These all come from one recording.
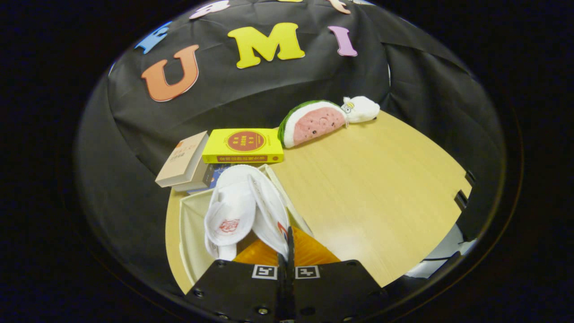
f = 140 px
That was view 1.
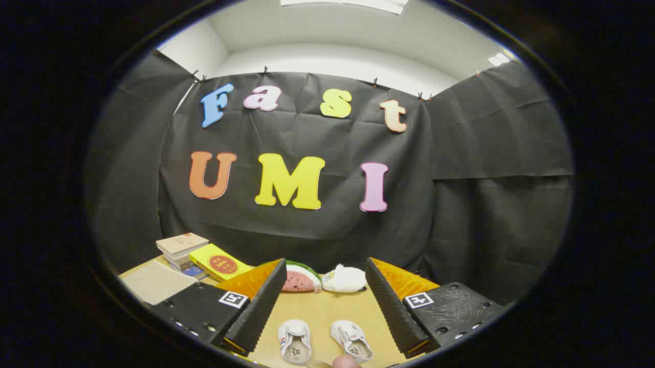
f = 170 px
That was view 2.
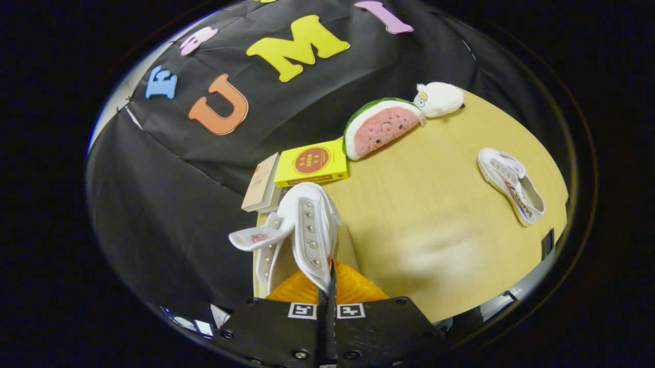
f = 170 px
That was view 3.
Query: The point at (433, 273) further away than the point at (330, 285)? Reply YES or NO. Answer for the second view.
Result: YES.
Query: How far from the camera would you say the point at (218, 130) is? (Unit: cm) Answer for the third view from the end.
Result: ~49.4 cm.
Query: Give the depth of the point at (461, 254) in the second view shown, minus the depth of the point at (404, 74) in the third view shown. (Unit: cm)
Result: 11.1 cm.
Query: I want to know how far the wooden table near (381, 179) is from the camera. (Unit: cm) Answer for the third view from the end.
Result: ~36.0 cm.
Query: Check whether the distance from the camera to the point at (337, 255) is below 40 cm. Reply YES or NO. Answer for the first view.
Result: YES.
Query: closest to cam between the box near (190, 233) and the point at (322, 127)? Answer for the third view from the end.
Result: The box near (190, 233).
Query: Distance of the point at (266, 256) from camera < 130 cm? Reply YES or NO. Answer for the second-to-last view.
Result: YES.
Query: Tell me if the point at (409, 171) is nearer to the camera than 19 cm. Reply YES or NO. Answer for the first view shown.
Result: NO.
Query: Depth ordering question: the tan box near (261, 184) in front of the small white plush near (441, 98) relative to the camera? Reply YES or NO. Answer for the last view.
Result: NO.
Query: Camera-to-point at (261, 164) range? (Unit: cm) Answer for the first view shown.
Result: ~47.9 cm.
